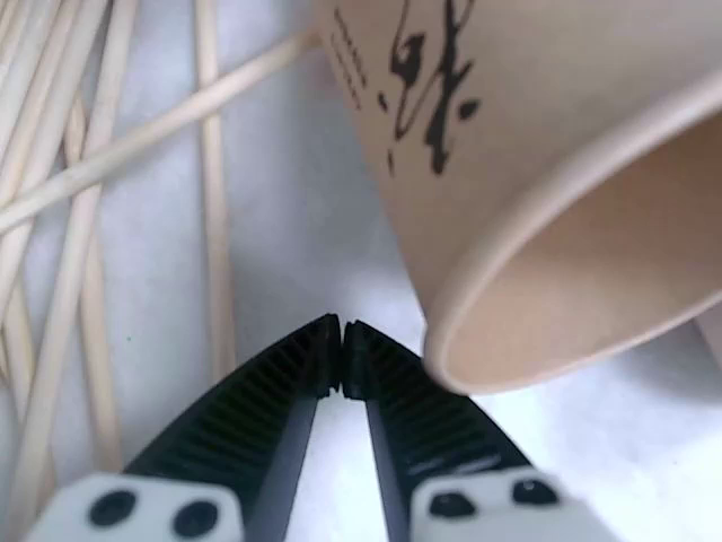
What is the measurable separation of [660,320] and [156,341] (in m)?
0.117

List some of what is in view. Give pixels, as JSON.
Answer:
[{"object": "printed cup", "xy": [530, 146]}]

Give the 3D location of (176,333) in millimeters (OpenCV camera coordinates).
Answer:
(-46, 18, 133)

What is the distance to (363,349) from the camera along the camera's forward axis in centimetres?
11.7

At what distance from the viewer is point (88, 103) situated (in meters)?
0.137

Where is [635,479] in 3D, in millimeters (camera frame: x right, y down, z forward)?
(74, 57, 135)

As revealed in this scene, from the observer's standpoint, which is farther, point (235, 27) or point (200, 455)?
point (235, 27)

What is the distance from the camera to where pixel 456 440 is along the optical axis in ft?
0.297

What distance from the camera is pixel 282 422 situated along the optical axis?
9.5 centimetres

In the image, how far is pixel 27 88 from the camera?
13.4cm

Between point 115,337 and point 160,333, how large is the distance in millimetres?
11

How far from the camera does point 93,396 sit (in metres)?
0.129

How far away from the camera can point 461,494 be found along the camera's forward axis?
0.076 meters

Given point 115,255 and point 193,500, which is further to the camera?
point 115,255

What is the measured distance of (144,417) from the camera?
0.429 feet

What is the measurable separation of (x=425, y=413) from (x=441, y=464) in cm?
1.2

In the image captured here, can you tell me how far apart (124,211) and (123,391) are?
46 mm
